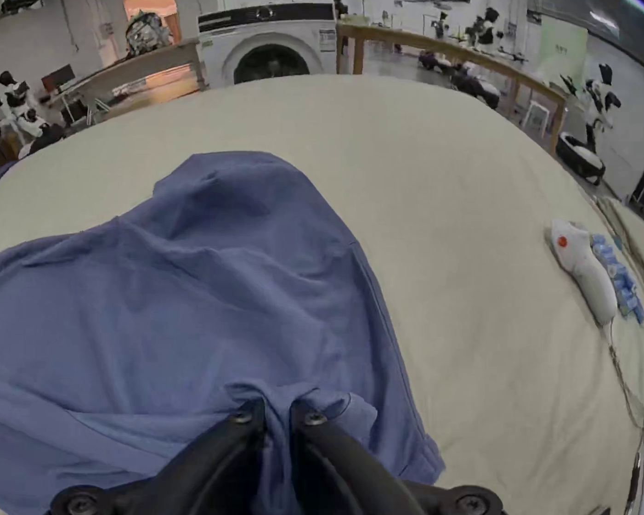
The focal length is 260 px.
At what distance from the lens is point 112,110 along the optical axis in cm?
119.1

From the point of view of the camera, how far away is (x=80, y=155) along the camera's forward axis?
1.281ft

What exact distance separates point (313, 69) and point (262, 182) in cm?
109.8

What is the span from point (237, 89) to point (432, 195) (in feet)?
1.934

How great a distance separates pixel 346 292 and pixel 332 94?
1.574 ft

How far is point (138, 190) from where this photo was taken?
0.265 m

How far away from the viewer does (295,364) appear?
6.62 inches

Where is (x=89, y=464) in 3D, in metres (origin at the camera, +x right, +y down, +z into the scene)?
(-0.176, 0.161, 0.100)

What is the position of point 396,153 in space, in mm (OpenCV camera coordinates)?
(101, -136, 323)

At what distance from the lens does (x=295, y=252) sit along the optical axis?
223 millimetres

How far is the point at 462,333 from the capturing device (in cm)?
16.6

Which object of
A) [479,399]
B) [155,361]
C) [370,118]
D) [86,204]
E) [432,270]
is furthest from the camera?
[370,118]

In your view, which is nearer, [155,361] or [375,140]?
[155,361]

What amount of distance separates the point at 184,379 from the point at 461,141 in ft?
1.639

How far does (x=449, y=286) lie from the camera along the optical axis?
0.191 metres

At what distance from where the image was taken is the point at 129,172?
0.982ft

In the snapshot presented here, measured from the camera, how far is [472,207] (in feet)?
0.854

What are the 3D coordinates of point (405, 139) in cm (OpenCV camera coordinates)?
(12.7, -17.4, 35.6)

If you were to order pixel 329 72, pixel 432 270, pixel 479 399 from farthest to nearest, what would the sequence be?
pixel 329 72 → pixel 432 270 → pixel 479 399

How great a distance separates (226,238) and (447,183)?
25.5cm

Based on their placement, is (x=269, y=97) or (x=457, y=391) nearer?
(x=457, y=391)

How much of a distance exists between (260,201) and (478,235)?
215 mm

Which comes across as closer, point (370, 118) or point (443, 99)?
point (370, 118)
